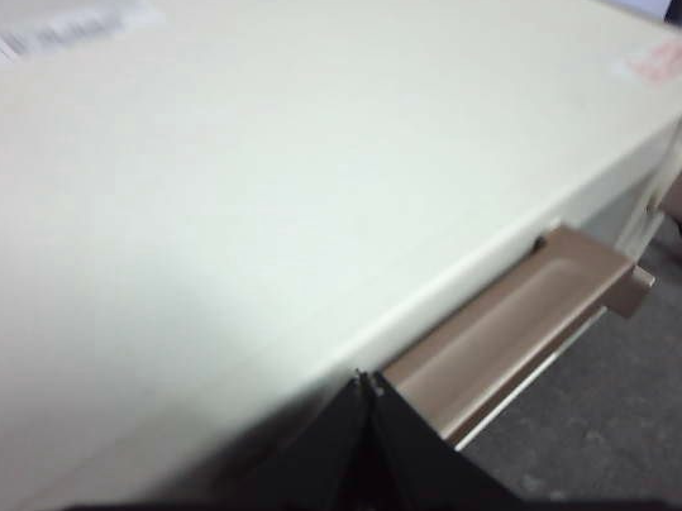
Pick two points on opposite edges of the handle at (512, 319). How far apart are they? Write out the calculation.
True size ≈ 2.8 cm
Edges: (487, 289), (548, 363)
Size in the image = √((548 - 487)² + (363 - 289)²) = 96 px
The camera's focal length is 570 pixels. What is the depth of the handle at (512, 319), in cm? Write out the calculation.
Depth = focal length × true size / size in the image = 570 × 2.8 / 96 = 16.6 cm
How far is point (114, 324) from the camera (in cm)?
13.8
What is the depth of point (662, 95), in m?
0.223
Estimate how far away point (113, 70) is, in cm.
22.1
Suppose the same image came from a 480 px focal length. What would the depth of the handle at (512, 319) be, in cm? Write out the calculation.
Depth = focal length × true size / size in the image = 480 × 2.8 / 96 = 14.0 cm
